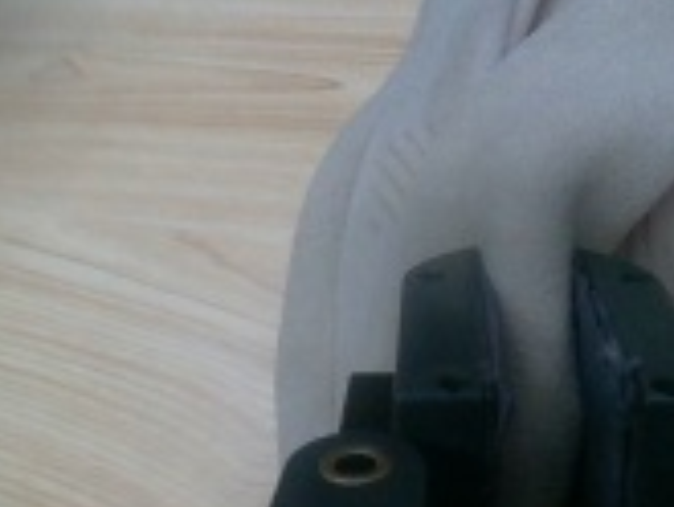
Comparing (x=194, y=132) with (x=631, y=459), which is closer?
(x=631, y=459)

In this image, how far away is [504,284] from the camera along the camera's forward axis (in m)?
0.11

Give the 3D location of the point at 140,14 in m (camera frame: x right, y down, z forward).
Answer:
(-0.064, -0.079, 0.308)

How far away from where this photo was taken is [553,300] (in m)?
0.10

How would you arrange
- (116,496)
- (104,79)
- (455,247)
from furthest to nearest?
1. (104,79)
2. (116,496)
3. (455,247)

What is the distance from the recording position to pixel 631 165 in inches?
4.52

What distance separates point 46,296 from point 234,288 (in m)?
0.05

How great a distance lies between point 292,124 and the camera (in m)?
0.25

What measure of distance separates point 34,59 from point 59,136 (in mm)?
44

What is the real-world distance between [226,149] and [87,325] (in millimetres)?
62

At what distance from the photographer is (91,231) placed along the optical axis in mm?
253

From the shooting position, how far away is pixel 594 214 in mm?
115

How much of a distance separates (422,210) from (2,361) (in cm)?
14.6

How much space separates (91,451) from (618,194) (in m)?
0.14

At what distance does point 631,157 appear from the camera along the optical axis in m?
0.12

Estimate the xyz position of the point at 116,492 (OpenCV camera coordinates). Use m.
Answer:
(-0.048, 0.053, 0.201)

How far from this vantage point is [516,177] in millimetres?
114

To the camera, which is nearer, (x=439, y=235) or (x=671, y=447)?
(x=671, y=447)

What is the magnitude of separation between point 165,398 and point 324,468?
147mm

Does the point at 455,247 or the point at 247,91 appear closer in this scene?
the point at 455,247

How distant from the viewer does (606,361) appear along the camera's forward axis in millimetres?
83

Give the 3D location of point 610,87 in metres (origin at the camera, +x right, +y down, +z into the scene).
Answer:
(0.038, -0.023, 0.120)

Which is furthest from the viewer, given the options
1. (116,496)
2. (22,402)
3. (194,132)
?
(194,132)
